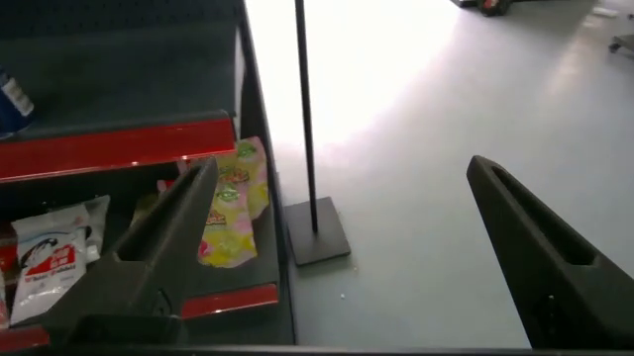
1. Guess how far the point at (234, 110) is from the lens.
About 349 millimeters.
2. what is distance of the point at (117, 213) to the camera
About 772 millimeters.
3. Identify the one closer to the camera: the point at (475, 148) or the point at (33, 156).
The point at (33, 156).
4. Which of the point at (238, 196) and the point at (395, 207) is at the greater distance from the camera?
The point at (395, 207).
